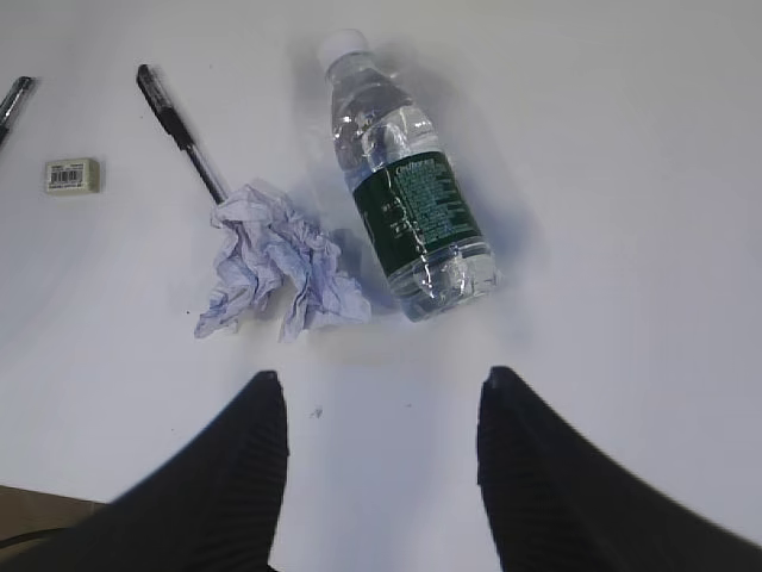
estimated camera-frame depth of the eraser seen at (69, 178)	40 centimetres.
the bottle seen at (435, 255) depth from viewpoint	31 centimetres.
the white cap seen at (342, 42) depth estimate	35 centimetres.
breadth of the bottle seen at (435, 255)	6 centimetres.
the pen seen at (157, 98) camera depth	40 centimetres.
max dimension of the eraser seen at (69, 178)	4 centimetres.
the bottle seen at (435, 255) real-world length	18 centimetres.
